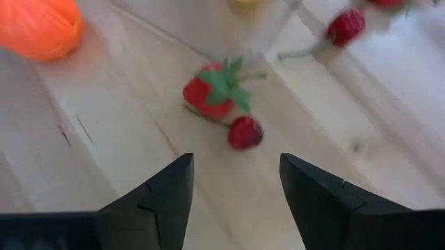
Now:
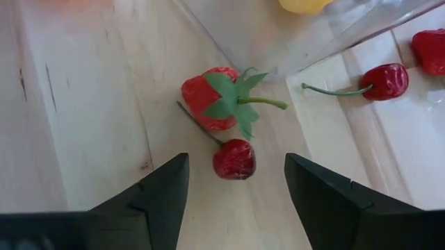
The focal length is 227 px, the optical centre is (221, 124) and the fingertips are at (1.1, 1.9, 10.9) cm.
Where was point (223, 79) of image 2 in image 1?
[211, 72]
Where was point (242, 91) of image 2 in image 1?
[229, 76]
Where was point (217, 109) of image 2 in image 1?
[215, 97]
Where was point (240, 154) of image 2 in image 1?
[246, 128]
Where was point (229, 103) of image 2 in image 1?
[222, 89]
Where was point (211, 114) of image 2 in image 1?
[211, 102]
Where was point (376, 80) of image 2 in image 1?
[337, 28]
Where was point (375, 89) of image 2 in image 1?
[339, 35]
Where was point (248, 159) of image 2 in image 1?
[254, 128]
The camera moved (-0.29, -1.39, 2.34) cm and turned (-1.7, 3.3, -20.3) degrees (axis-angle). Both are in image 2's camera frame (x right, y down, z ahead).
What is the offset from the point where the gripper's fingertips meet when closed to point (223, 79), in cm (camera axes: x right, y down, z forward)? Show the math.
Same point in image 1: (211, 72)
Lens distortion: small
With the camera's turn undone = (211, 72) rotated by (1.7, -3.3, 20.3) degrees = (218, 62)
Disparity in y = 62 − 79 = -17 px
Pixels from centre = 62 − 124 = -62 px
Depth = (focal length × move down − pixels from centre × move ahead) ÷ disparity = (227 × (-1.39) − (-62) × 2.34) ÷ (-17) = (-315.53 − (-145.08)) ÷ (-17) = -170.45 ÷ (-17) = 10.0 cm
Right of the camera = (x − centre x) × depth ÷ focal length = (223 − 221) × 10.0 ÷ 227 = 0.1 cm
Down from the camera = (y − centre y) × depth ÷ focal length = (79 − 124) × 10.0 ÷ 227 = -2.0 cm
From the fingertips = (right, down, depth) − fingertips = (0.1, -2.0, 10.0) − (1.1, 1.9, 10.9) = (-1.0, -3.9, -0.9) cm
Between the fingers? no
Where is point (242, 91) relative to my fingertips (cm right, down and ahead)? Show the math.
Same point in image 1: (229, 76)
Lens distortion: small
With the camera's turn undone = (229, 76) rotated by (1.7, -3.3, 20.3) degrees = (234, 73)
Disparity in y = 73 − 91 = -18 px
Pixels from centre = 73 − 124 = -51 px
Depth = (focal length × move down − pixels from centre × move ahead) ÷ disparity = (227 × (-1.39) − (-51) × 2.34) ÷ (-18) = (-315.53 − (-119.34)) ÷ (-18) = -196.19 ÷ (-18) = 10.9 cm
Right of the camera = (x − centre x) × depth ÷ focal length = (242 − 221) × 10.9 ÷ 227 = 1.0 cm
Down from the camera = (y − centre y) × depth ÷ focal length = (91 − 124) × 10.9 ÷ 227 = -1.6 cm
From the fingertips = (right, down, depth) − fingertips = (1.0, -1.6, 10.9) − (1.1, 1.9, 10.9) = (-0.1, -3.5, 0.0) cm
Between the fingers? no
